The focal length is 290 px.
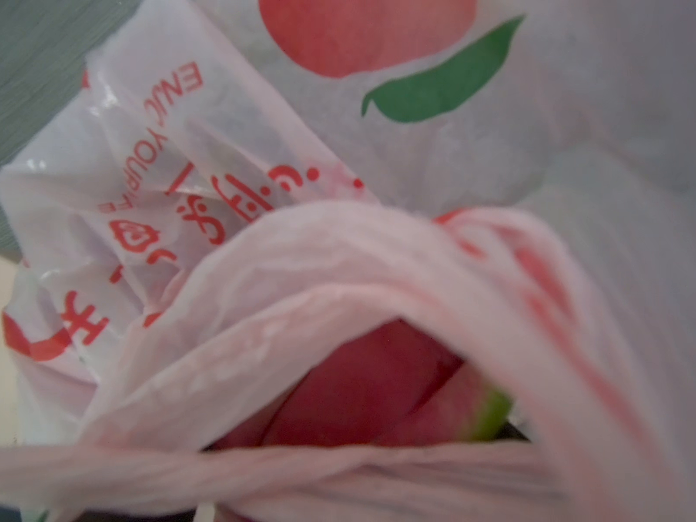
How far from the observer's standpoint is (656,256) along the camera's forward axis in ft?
0.358

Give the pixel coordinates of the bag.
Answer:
[220, 181]

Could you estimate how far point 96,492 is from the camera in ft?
0.212

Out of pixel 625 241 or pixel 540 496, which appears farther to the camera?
pixel 625 241

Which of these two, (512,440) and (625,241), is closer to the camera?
(512,440)

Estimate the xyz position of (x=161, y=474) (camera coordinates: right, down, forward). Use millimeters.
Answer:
(-45, 48, 70)

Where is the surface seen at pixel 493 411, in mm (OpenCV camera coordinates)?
(43, 42, 86)

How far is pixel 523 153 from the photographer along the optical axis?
0.396 ft

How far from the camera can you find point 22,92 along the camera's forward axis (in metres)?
0.238

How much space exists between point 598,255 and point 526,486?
0.087 m

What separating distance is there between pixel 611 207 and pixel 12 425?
37.2 centimetres

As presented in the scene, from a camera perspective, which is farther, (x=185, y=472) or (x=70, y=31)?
(x=70, y=31)

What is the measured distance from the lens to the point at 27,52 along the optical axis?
0.232 m

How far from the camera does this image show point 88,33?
0.678 feet

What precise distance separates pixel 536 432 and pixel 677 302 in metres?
0.086

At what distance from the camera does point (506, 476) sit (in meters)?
0.080

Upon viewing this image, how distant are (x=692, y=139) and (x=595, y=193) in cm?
3.1

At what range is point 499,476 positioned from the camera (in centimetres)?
8.0
